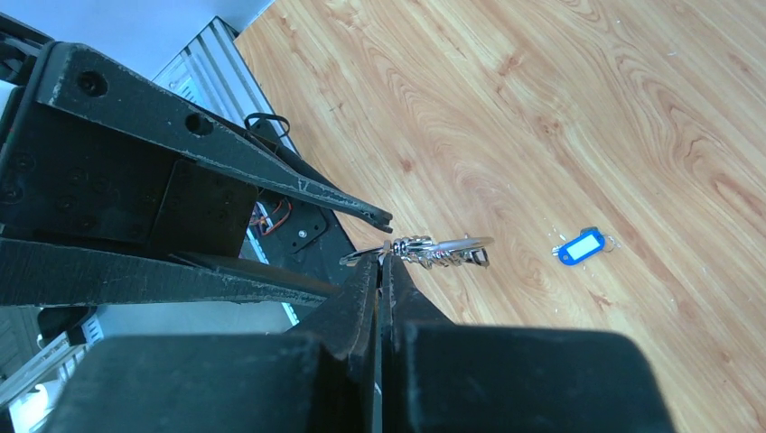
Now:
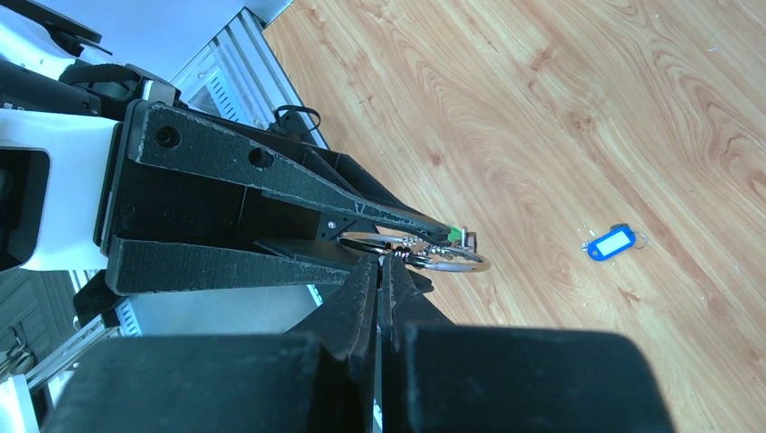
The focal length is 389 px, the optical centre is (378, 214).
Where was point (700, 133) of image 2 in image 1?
[664, 135]
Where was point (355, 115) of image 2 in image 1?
[326, 122]
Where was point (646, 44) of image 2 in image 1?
[609, 49]
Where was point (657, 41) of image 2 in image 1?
[619, 46]
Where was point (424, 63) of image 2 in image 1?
[393, 70]
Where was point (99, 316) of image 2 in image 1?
[64, 333]
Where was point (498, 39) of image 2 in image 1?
[465, 45]
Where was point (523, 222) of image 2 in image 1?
[494, 227]
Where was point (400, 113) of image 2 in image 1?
[371, 120]
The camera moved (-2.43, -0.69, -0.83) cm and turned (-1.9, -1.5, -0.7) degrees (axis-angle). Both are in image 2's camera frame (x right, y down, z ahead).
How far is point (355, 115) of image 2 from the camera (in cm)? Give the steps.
Match in image 1: (326, 122)
Lens distortion: small
Corrected for the turn = (326, 122) rotated by (1.9, 1.5, 0.7) degrees = (337, 108)
Parallax in x = 337 - 355 = -18 px
Pixels from centre = 337 - 378 = -41 px
Depth = (focal length * move right - pixels from centre * move ahead) / parallax = (389 * (-2.43) - (-41) * (-0.83)) / (-18) = (-945.27 - 34.03) / (-18) = -979.3 / (-18) = 54.4 cm
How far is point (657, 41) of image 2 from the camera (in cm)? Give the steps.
Match in image 1: (619, 46)
Lens distortion: small
Corrected for the turn = (619, 46) rotated by (1.9, 1.5, 0.7) degrees = (639, 31)
Parallax in x = 639 - 657 = -18 px
Pixels from centre = 639 - 378 = 261 px
Depth = (focal length * move right - pixels from centre * move ahead) / parallax = (389 * (-2.43) - 261 * (-0.83)) / (-18) = (-945.27 - (-216.63)) / (-18) = -728.64 / (-18) = 40.5 cm
